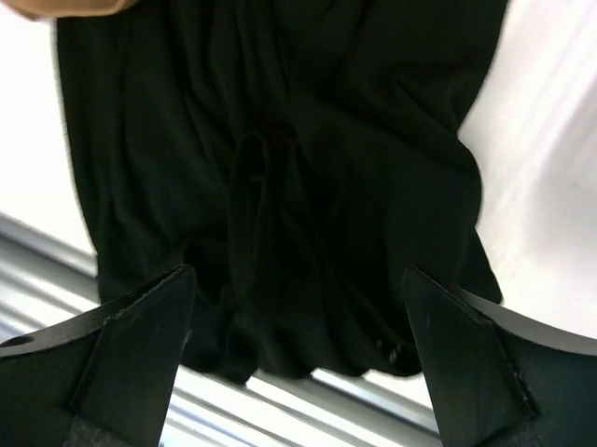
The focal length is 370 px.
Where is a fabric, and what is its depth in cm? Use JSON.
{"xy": [264, 143], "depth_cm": 19.4}
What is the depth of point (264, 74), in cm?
20.1
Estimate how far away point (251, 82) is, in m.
0.203
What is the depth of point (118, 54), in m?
0.211
